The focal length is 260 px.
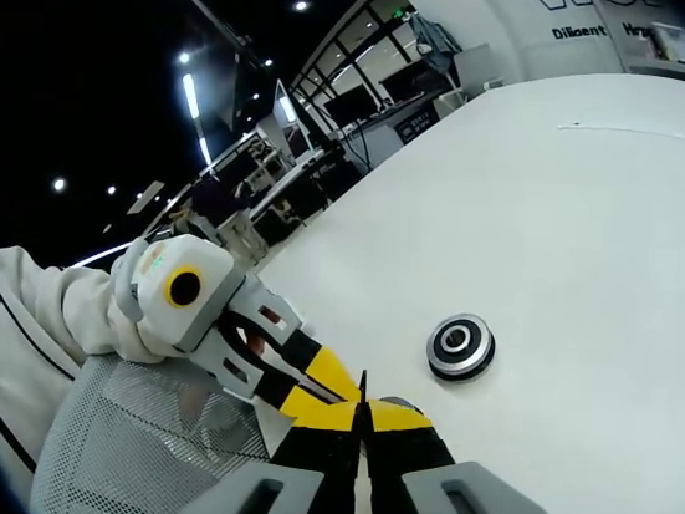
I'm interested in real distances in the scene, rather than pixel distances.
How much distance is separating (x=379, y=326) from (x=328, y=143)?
668mm

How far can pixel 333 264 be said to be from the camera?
374mm

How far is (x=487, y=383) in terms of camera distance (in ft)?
0.403

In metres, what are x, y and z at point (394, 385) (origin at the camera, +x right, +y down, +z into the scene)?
(0.036, 0.088, 0.164)

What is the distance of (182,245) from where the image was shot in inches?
5.56

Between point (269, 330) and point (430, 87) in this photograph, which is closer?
point (269, 330)

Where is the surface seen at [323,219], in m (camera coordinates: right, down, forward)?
(-0.042, -0.084, 0.584)

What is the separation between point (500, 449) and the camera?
88 millimetres

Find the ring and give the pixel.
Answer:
(448, 360)

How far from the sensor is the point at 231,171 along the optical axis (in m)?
3.462

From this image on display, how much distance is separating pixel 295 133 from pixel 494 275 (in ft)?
2.458

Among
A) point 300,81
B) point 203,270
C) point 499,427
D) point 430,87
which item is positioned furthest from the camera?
point 300,81

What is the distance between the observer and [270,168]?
12.530ft

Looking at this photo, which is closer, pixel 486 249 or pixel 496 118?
pixel 486 249

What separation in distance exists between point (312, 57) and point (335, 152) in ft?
14.280

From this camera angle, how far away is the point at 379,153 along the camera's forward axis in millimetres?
2218

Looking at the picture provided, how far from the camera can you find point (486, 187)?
0.921 feet

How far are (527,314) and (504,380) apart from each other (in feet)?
0.159
